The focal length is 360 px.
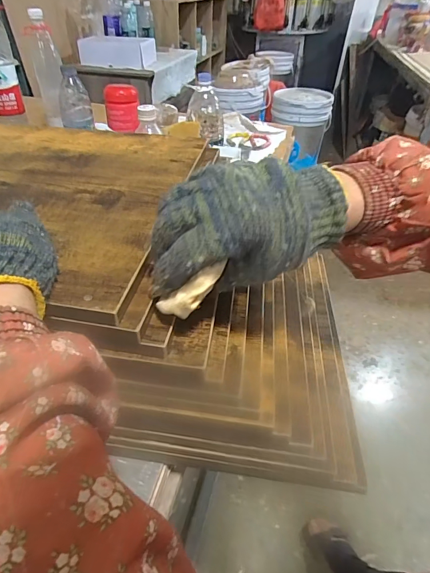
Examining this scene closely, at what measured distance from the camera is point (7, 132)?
470mm

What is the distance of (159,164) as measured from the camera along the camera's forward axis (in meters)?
0.403

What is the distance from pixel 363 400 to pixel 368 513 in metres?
0.385

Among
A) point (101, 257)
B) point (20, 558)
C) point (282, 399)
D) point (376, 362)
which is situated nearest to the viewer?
point (20, 558)

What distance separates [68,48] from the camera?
1817 millimetres

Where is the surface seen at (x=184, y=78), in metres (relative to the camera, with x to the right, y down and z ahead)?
(-0.169, -1.160, 1.974)

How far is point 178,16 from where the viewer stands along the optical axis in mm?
2290

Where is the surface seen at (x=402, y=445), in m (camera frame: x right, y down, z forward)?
(0.638, 0.539, 1.286)

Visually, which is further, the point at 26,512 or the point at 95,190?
the point at 95,190

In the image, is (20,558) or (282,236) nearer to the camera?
(20,558)

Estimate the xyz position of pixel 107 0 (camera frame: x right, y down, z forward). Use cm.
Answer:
(-60.3, -160.5, 196.2)

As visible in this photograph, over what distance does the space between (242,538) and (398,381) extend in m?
0.844

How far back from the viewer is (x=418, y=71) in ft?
6.242

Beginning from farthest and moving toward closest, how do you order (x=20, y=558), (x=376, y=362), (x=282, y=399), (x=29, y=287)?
(x=376, y=362)
(x=282, y=399)
(x=29, y=287)
(x=20, y=558)

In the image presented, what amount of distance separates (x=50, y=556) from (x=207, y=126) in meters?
0.947

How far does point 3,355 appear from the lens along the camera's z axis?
14.5 centimetres

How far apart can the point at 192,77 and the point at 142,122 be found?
1.761 meters

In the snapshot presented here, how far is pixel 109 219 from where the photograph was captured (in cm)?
30.7

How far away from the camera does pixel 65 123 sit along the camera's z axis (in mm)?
784

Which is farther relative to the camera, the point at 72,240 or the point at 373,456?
the point at 373,456

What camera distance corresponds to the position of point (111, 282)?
0.246 m

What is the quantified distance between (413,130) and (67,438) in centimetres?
257.2

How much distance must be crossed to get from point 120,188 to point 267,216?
0.192 metres
